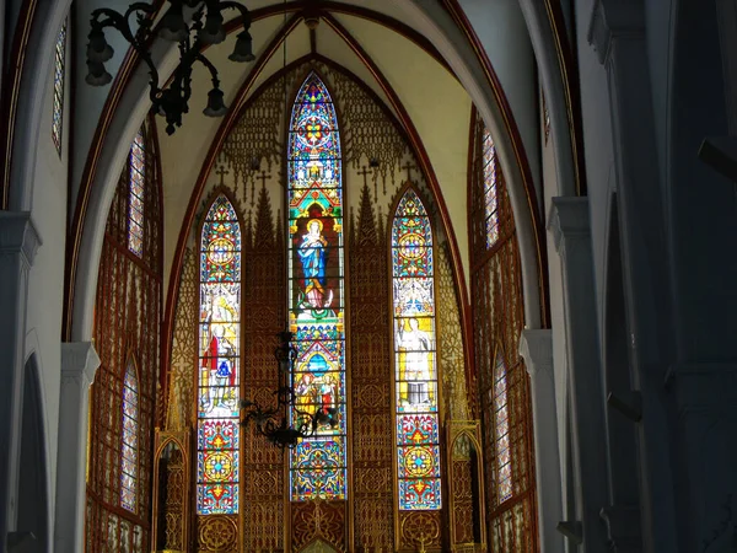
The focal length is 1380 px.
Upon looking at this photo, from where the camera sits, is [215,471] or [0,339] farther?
[215,471]

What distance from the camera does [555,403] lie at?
18.0 m

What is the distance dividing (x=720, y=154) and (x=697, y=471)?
329 cm

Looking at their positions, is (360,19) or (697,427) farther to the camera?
(360,19)

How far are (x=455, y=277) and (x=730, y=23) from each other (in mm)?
16124

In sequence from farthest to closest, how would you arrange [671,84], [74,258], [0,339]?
[74,258]
[0,339]
[671,84]

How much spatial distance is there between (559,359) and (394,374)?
17.8 ft

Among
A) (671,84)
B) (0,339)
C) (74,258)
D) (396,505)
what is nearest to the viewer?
(671,84)

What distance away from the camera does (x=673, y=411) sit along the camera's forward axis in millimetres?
9961

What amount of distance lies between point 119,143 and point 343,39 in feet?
18.1

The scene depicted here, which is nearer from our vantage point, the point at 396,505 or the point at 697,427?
the point at 697,427

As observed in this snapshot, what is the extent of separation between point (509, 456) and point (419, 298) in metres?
3.72

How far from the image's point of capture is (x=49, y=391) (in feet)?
56.5

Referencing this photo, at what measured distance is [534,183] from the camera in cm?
1861

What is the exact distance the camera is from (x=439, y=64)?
2261 centimetres

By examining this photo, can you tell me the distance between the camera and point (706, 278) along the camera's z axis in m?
9.73

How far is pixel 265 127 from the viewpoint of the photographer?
24.0 metres

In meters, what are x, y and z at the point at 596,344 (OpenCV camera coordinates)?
(2.39, 0.71, 14.41)

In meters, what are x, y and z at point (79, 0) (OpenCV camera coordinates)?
(-3.94, -3.76, 18.73)

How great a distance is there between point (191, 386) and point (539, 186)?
717cm

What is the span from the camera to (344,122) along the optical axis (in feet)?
79.0

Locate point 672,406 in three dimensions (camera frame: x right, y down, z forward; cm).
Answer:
(221, 94, 998)

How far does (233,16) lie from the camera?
70.9ft
